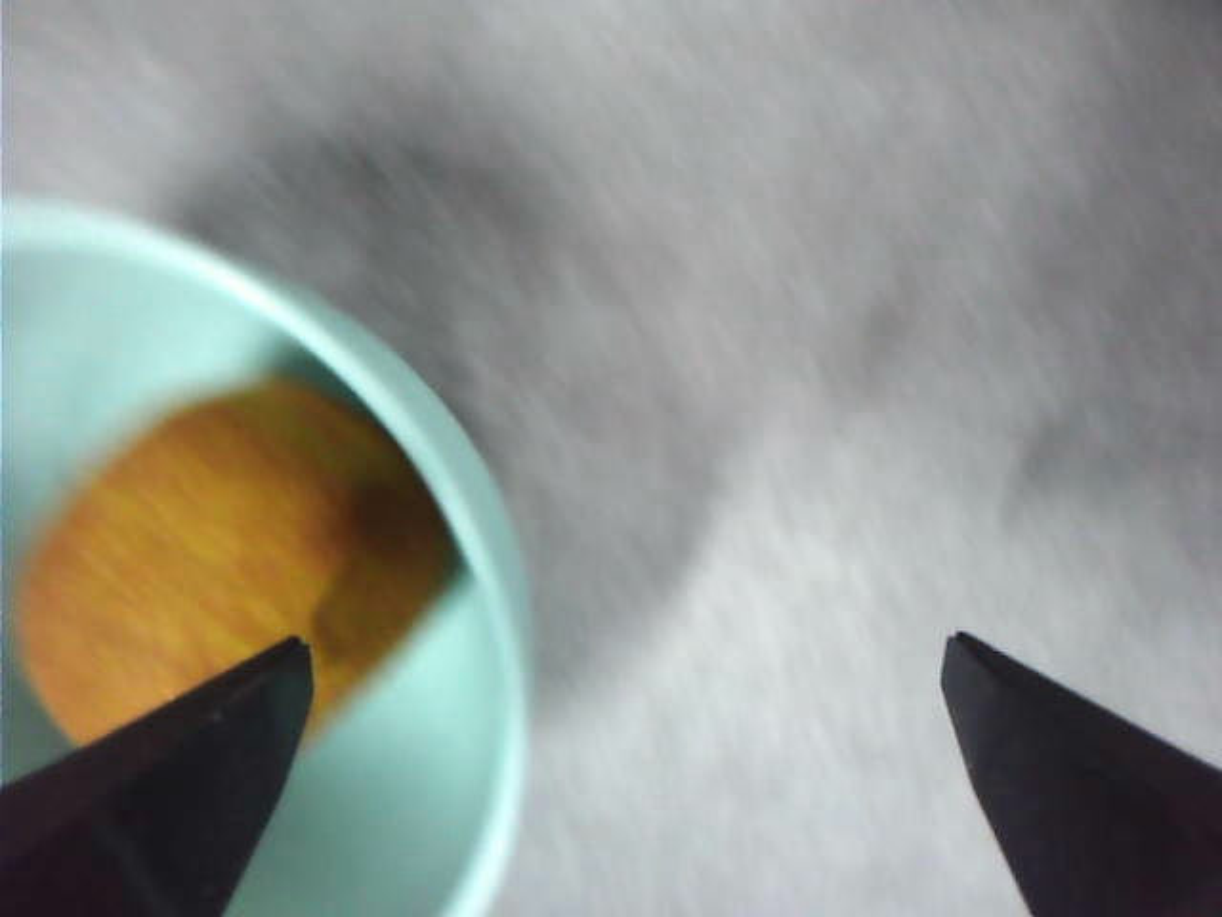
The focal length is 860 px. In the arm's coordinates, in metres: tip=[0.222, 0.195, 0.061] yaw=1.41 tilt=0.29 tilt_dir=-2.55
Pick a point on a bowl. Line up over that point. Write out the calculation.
Bowl: at (134, 323)
Spot straight below the gripper: (671, 581)
Error right in the image ≈ -0.081 m
Error up in the image ≈ 0.047 m
Image right, in the arm's axes = (cos(yaw), sin(yaw)) = (cos(1.41), sin(1.41)) = (0.160, 0.987)
Image up, in the arm's axes = (-sin(yaw), cos(yaw)) = (-0.987, 0.160)
Move = error right × image right + error up × image up = -0.081 × (0.160, 0.987) + 0.047 × (-0.987, 0.160) = (-0.059, -0.072) m
New position = tip + move = (0.222, 0.195) + (-0.059, -0.072) = (0.163, 0.123) m
Distance to move = √((-0.059)² + (-0.072)²) = 0.093 m
Lined up before moving (within 0.02 m)? 0.093 ≥ 0.02, so no
